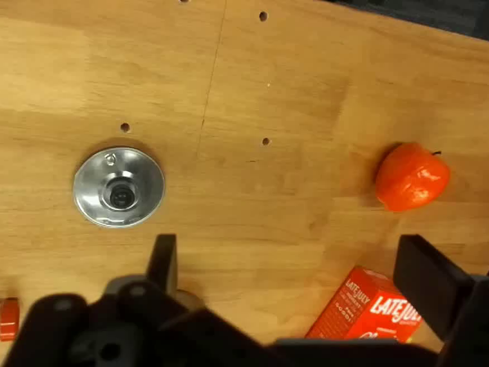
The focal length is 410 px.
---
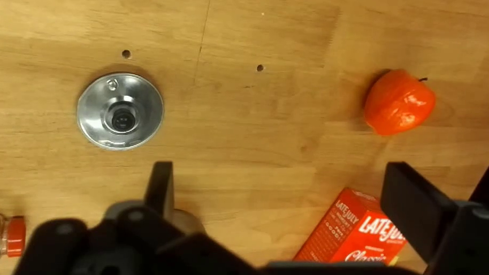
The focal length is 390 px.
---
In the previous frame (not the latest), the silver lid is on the left.
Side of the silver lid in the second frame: left.
